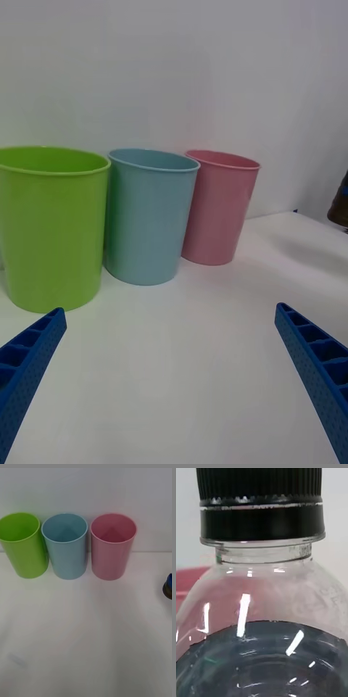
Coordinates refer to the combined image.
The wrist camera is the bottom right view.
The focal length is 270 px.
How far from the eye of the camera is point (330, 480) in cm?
36.0

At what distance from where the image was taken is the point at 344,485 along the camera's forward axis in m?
0.35

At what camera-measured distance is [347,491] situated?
0.35 metres

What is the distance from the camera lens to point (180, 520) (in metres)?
0.48

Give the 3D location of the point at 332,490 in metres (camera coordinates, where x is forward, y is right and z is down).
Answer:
(0.361, 0.092, -0.118)

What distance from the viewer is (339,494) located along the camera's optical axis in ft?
1.17

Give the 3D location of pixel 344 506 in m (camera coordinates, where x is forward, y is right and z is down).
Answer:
(0.358, 0.108, -0.097)

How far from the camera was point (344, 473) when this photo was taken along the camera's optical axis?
1.151 ft

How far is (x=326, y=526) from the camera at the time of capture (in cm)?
37.3

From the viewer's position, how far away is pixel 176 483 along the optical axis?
46.6 centimetres

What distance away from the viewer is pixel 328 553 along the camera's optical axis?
0.38 metres
